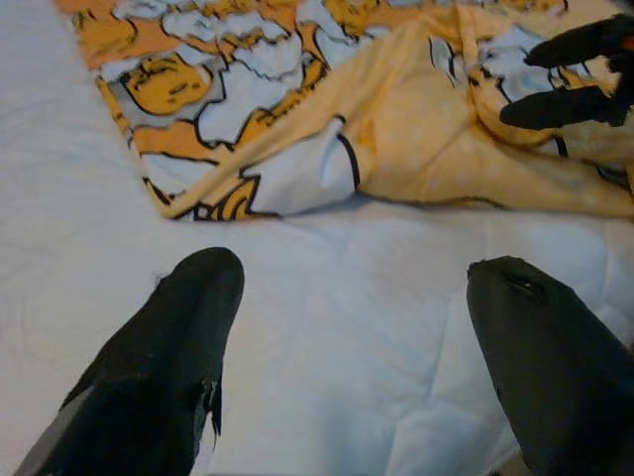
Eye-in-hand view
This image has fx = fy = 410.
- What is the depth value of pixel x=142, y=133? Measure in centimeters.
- 45.5 centimeters.
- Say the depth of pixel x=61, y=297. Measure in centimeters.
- 33.8 centimeters.
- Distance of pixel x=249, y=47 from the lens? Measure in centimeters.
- 56.6 centimeters.
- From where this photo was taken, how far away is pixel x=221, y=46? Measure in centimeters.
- 57.2 centimeters.
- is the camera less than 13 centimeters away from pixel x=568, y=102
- Nope.
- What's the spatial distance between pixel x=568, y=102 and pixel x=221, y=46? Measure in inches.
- 18.3 inches.
